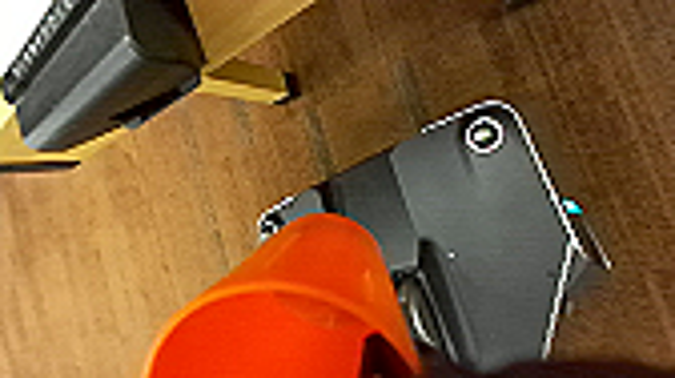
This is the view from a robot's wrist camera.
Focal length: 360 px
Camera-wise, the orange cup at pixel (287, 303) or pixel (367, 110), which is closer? the orange cup at pixel (287, 303)
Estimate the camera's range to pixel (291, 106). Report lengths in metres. 1.175 m
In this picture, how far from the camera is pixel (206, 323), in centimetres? 14.1 cm
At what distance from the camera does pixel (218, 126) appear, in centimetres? 139.5 cm
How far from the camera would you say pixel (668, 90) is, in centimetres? 65.7 cm
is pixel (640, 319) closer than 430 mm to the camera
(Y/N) N
